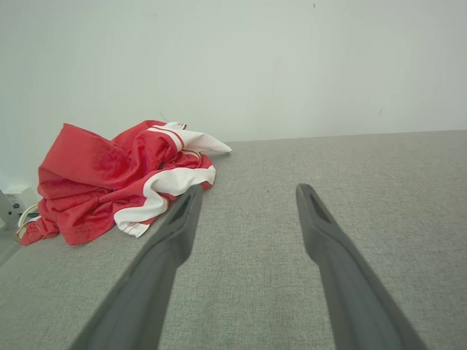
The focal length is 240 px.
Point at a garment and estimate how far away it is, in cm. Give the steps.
Location: (111, 181)
Opposite edges: (39, 185), (214, 178)
Size in pixels = √((214 − 39)² + (185 − 178)²) = 175 px
True size ≈ 19.8 cm
Distance = focal length × true size ÷ size in pixels = 240 × 19.8 ÷ 175 = 27.2 cm
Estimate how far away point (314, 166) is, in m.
0.330
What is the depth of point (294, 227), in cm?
23.7
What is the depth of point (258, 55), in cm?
53.6
